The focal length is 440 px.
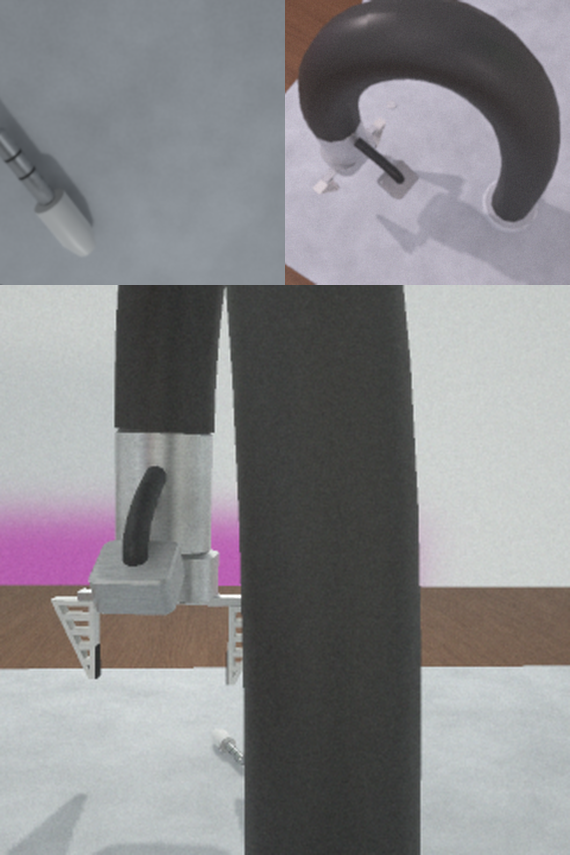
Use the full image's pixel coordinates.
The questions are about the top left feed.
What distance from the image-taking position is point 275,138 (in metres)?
0.142

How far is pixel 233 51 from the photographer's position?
0.419 ft

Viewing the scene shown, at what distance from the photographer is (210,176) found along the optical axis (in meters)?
0.150

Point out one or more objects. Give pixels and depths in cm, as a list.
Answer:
- plug (50, 201): 14.6 cm

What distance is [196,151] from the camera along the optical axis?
14.5 cm

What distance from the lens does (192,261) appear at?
6.68 inches
